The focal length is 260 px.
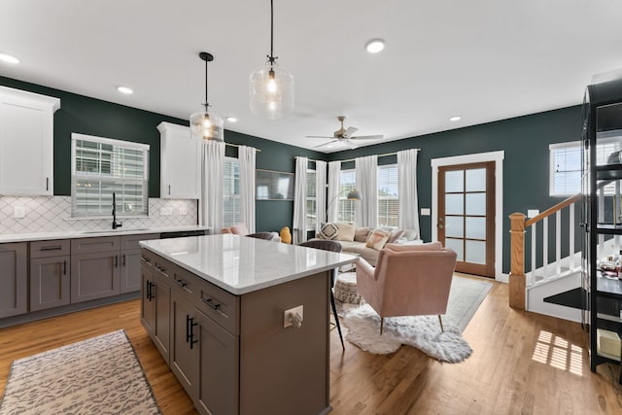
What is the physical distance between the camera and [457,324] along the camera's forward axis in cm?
284

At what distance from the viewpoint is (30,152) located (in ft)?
10.1

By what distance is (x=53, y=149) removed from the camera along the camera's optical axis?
342cm

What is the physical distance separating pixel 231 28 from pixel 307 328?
2431 millimetres

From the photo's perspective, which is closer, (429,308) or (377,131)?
(429,308)

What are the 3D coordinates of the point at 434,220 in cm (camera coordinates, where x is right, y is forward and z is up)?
(253, 532, -26)

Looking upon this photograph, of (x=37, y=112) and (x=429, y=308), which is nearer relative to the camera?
(x=429, y=308)

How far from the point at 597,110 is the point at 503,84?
53.0 inches

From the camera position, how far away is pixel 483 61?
268 centimetres

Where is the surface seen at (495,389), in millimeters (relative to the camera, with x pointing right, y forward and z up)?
(1298, 1839, -1281)

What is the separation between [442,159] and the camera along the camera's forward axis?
5195 millimetres

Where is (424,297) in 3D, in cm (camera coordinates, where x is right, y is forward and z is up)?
(107, 246, -85)

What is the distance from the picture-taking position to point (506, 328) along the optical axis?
2734 millimetres

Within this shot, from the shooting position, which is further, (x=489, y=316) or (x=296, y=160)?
(x=296, y=160)

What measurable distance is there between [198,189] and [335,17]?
11.4 ft

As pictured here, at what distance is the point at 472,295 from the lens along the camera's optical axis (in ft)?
12.2

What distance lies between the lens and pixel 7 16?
209cm

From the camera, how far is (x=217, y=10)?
202cm

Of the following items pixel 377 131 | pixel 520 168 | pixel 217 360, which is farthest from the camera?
pixel 377 131

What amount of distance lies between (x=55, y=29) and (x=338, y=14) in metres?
2.43

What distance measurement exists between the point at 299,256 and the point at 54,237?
3.02 metres

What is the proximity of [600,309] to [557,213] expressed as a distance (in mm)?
1150

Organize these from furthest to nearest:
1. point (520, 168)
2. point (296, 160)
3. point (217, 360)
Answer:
point (296, 160)
point (520, 168)
point (217, 360)
